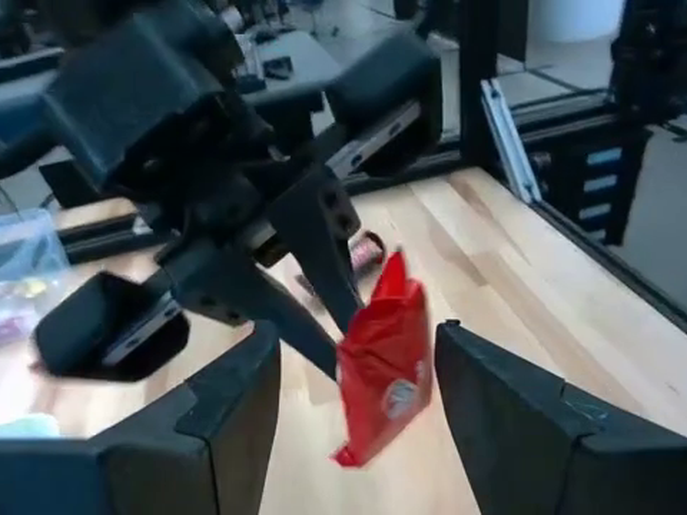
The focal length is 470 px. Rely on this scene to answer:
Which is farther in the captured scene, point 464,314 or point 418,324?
point 464,314

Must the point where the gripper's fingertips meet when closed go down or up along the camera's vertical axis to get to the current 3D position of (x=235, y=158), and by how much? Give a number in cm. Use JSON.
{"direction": "up", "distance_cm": 5.7}

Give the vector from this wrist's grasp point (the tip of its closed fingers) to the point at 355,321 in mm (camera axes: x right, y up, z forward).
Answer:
(-1, 3, 18)

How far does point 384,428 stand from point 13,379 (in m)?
0.412

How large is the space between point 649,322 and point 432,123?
10.65 inches

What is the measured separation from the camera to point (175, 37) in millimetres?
130

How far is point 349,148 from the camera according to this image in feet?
0.598

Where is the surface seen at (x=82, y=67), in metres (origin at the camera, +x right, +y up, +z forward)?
(-0.075, 0.055, 0.129)

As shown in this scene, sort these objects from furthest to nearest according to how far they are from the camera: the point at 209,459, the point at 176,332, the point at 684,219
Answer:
the point at 684,219
the point at 176,332
the point at 209,459

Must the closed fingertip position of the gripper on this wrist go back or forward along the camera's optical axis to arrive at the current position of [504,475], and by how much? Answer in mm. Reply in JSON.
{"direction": "back", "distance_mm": 34}

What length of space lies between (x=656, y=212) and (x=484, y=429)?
211.0 centimetres

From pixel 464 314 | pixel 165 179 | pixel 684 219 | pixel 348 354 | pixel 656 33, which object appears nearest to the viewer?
pixel 348 354

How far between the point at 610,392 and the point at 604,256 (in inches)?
6.15

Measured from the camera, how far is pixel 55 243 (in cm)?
50.9

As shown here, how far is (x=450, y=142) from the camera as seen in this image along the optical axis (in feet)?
2.062

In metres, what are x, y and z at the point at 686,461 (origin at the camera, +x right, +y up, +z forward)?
(0.031, -0.019, 0.044)

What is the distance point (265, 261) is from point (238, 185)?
0.036 metres

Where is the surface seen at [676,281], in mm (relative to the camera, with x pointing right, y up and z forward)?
(1050, -75, 1515)

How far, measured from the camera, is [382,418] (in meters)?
0.134

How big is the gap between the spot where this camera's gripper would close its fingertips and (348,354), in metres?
0.019

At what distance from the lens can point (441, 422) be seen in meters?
0.311

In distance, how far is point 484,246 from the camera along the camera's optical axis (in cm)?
46.6

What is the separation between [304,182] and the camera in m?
0.163

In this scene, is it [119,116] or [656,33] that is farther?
[656,33]

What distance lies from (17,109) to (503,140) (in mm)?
787

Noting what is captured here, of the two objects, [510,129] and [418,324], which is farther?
[510,129]

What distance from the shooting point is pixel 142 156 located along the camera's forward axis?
0.446 ft
